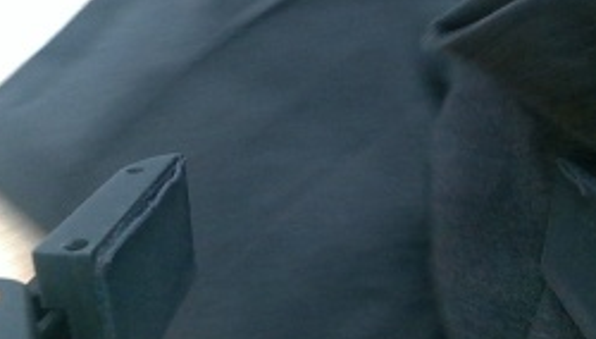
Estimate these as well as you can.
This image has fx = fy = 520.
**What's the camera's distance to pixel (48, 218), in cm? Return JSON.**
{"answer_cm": 21.3}

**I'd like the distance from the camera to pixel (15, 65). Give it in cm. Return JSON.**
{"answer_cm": 26.1}

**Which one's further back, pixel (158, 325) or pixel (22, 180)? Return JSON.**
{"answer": "pixel (22, 180)"}

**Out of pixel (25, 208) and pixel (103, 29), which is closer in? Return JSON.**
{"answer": "pixel (25, 208)"}

